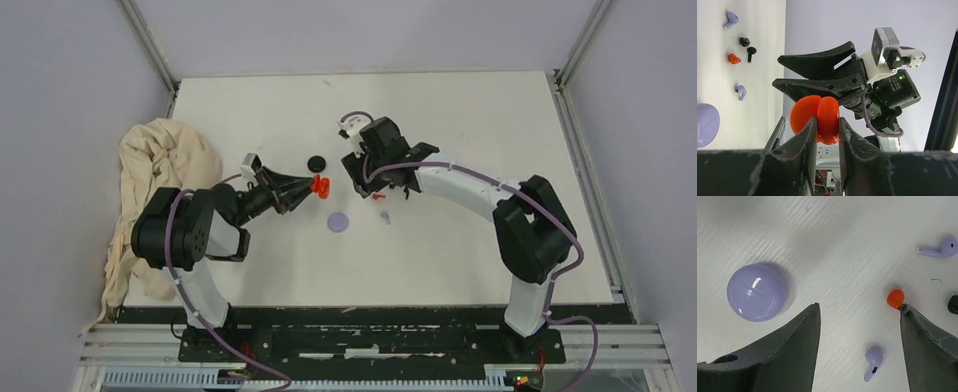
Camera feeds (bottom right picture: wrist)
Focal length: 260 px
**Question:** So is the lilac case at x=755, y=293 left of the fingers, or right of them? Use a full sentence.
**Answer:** To reach the lilac case at x=755, y=293, the hand has to go left.

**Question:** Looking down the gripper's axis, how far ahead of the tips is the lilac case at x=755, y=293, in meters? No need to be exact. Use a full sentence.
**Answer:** The axial distance from the jaws to the lilac case at x=755, y=293 is 0.05 m.

